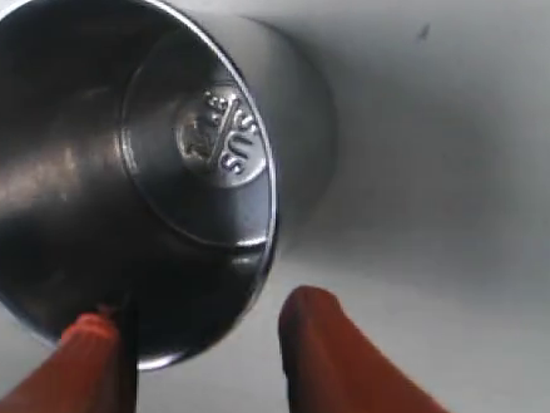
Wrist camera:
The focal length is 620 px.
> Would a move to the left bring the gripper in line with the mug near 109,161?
Yes.
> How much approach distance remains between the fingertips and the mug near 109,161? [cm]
Approx. 9.0 centimeters.
